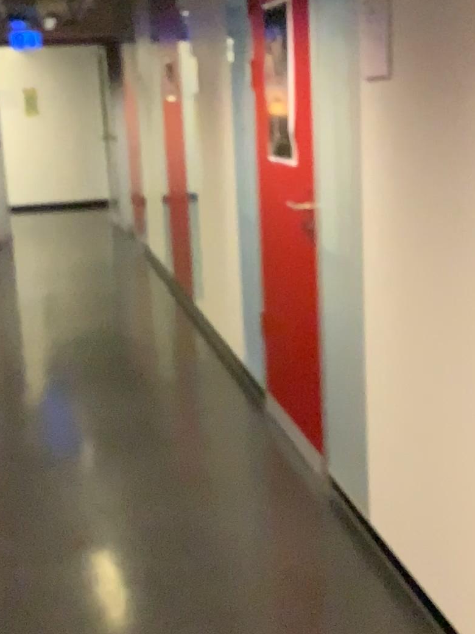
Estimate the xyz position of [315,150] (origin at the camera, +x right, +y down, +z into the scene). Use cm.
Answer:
(27, -58, 345)

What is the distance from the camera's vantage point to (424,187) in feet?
8.25

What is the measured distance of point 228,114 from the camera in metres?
4.58

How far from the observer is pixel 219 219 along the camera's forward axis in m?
4.82

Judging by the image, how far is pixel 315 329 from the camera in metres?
3.72

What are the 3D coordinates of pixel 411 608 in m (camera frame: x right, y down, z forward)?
(0.50, 0.83, 2.84)

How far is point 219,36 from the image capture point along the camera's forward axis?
15.3ft

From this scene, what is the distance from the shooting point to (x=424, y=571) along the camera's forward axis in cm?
273

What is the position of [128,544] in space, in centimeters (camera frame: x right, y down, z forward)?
(-37, 77, 336)

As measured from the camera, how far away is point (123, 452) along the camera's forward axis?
13.8 feet

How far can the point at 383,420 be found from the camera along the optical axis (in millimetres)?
2982

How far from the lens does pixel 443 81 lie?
2.33 metres

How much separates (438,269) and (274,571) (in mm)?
1197
